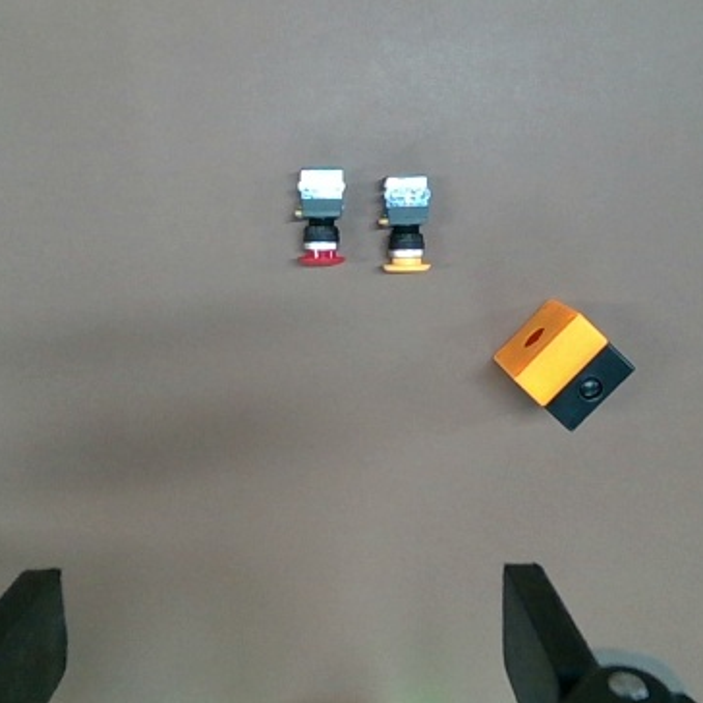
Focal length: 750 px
(1) Left or right of the gripper: the orange block at (561, 364)?
Solution: right
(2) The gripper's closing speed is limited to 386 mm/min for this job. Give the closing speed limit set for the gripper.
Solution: 386 mm/min
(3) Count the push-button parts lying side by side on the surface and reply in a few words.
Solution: Two push-button parts
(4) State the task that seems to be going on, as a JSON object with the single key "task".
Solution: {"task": "picking up or assembling push-button parts and a housing"}
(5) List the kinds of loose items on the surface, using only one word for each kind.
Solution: buttons, box
(6) find the forward offset of the orange block at (561, 364) from the fingertips along the tool axis
(in inches) Digits only.
Solution: 16.0
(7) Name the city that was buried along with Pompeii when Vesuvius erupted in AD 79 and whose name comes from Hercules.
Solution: Herculaneum
